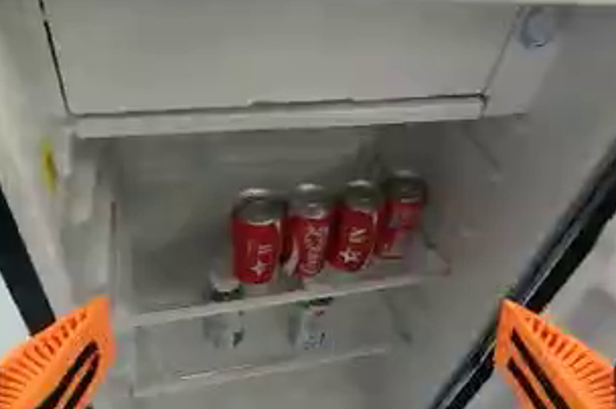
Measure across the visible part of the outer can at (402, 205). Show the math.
Physical size ≈ 10.7 cm
Endpoints: (396, 257), (407, 173)
Apparent size = √((407 - 396)² + (257 - 173)²) = 85 px
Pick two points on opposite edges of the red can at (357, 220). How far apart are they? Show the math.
Physical size ≈ 11.0 cm
Endpoints: (349, 271), (364, 181)
Apparent size = √((364 - 349)² + (271 - 181)²) = 91 px
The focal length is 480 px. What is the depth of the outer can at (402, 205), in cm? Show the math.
Distance = focal length × physical size / apparent size = 480 × 10.7 / 85 = 60.4 cm
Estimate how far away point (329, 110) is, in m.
0.391
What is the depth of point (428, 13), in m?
0.342
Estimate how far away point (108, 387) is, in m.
0.460
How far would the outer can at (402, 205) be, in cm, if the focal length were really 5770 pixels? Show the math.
Distance = focal length × physical size / apparent size = 5770 × 10.7 / 85 = 726.3 cm
